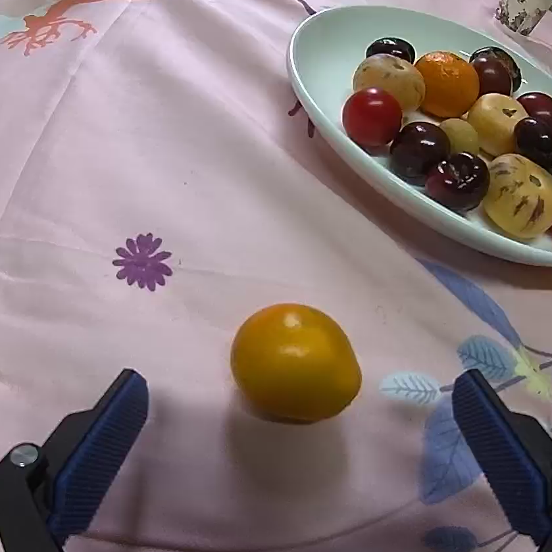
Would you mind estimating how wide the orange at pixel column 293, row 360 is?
0.037 m.
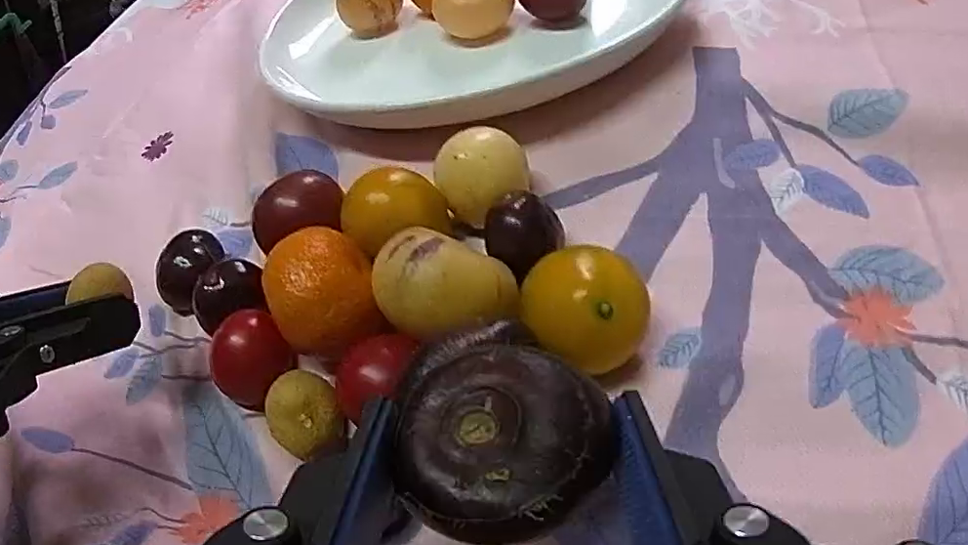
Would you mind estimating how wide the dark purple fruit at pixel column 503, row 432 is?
0.040 m.
